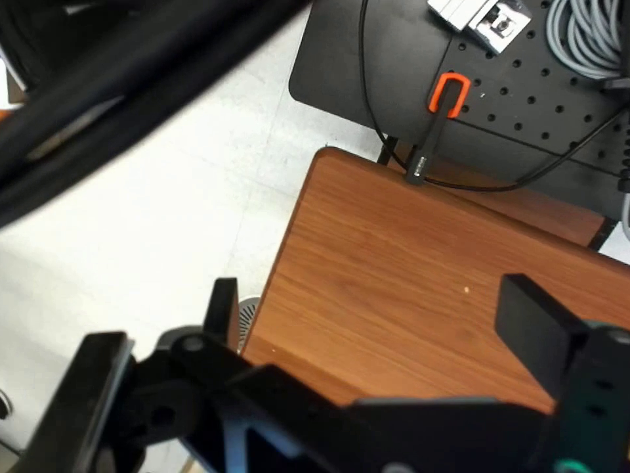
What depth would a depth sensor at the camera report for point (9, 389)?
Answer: ~204.9 cm
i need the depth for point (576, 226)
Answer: ~63.2 cm
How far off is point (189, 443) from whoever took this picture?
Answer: ~11.1 cm
